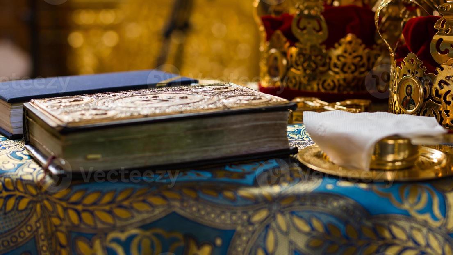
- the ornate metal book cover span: 24.2 centimetres
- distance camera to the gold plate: 86.6 centimetres
